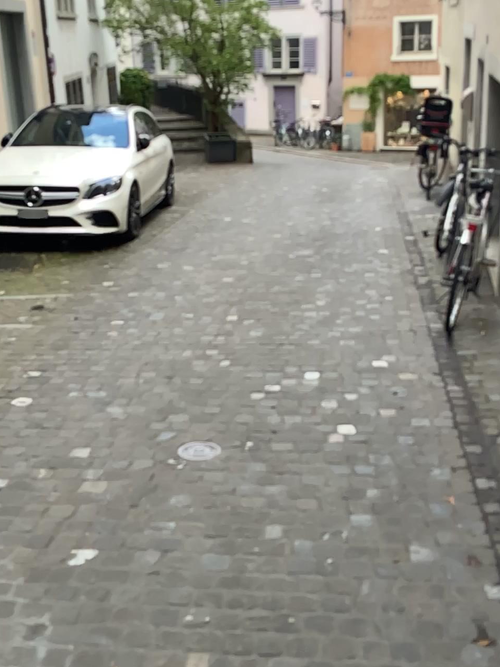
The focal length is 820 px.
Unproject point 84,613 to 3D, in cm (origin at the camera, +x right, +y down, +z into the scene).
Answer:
(-50, 84, 255)

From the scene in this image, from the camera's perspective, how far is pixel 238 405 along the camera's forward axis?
4.14 m

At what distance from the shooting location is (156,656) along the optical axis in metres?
2.36

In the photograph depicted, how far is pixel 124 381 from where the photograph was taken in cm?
452

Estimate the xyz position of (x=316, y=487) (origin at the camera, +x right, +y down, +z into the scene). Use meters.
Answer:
(0.26, 0.60, 3.29)

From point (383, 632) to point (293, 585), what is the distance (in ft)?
1.12

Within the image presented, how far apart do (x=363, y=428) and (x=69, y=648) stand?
1816 millimetres

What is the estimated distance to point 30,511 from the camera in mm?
3148

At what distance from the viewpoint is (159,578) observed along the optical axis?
2720 millimetres

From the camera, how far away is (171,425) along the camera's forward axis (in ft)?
12.9

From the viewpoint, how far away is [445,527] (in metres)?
2.99

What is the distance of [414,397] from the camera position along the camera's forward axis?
4156 millimetres

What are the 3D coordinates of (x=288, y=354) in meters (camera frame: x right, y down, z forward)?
(0.23, 0.12, 4.88)

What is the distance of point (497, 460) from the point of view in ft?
11.3
